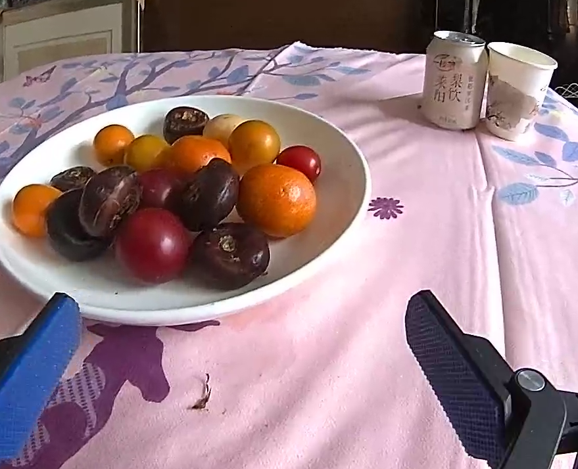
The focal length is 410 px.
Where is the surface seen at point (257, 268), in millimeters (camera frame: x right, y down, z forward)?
(-16, 17, 202)

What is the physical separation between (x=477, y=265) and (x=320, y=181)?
12.3 centimetres

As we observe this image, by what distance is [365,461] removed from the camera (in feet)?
0.484

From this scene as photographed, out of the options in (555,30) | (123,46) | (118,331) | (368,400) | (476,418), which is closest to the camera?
(476,418)

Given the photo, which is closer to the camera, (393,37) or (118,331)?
(118,331)

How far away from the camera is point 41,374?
0.081m

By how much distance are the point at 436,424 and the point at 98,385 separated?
0.156 m

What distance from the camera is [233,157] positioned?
0.894ft

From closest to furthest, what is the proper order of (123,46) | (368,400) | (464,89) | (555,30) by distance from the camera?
(368,400) < (464,89) < (555,30) < (123,46)

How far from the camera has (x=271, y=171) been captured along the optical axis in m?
0.224

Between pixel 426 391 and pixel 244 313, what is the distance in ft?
0.328

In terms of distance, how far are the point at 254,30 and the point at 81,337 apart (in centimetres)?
107.2

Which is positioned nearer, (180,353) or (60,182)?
(180,353)

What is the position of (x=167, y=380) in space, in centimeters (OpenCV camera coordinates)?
(-5.5, 7.0, 17.7)

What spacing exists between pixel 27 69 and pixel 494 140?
1.408m

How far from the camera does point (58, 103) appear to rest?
1.430 ft

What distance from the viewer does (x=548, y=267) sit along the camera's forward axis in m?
0.220

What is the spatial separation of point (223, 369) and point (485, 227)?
0.628 feet

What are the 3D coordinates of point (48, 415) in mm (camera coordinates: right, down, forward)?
(-109, 91, 154)

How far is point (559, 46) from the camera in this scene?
86.5 cm

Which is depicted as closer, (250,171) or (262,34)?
(250,171)

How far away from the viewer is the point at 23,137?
36.6 centimetres

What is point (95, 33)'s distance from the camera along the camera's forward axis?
3.395 ft
